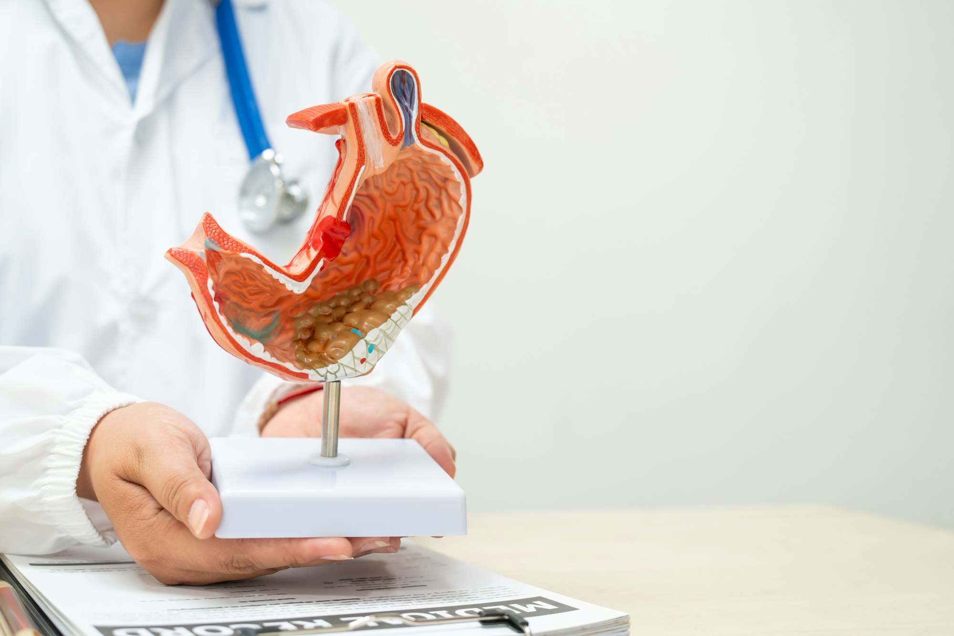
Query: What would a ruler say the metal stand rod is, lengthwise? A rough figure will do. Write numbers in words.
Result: Forty millimetres.
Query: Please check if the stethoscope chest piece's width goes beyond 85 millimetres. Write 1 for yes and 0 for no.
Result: 0
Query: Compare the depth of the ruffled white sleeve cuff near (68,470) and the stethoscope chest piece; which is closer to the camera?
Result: The ruffled white sleeve cuff.
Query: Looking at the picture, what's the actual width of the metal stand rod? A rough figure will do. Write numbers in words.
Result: Eight millimetres.
